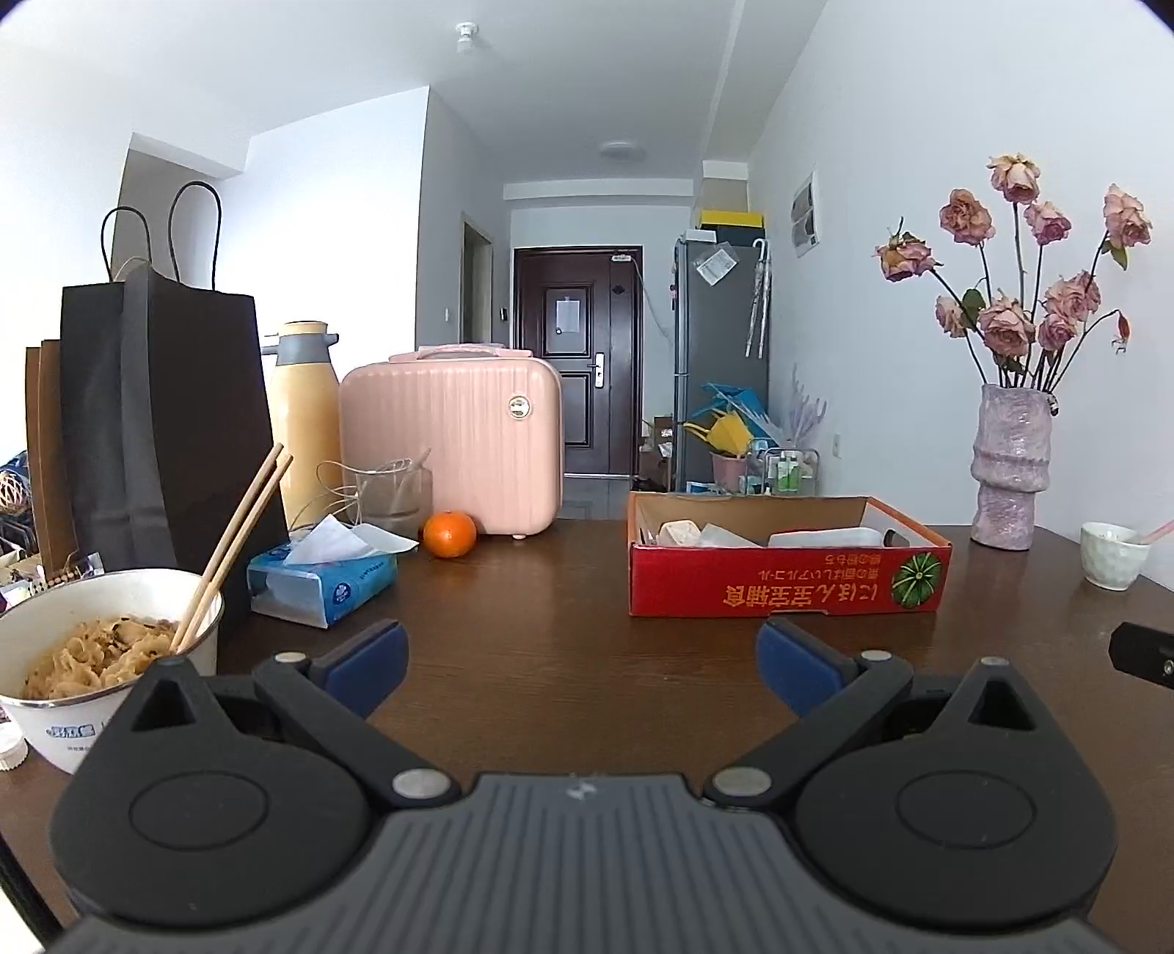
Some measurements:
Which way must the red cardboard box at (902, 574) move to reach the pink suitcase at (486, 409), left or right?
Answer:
left
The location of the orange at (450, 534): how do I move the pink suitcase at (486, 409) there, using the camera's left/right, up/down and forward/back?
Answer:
left 3.7 cm; down 15.6 cm; back 4.3 cm
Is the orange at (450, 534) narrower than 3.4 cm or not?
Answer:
no
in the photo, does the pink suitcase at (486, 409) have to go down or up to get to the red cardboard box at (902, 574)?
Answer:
down
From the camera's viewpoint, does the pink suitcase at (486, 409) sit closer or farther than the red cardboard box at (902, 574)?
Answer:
farther
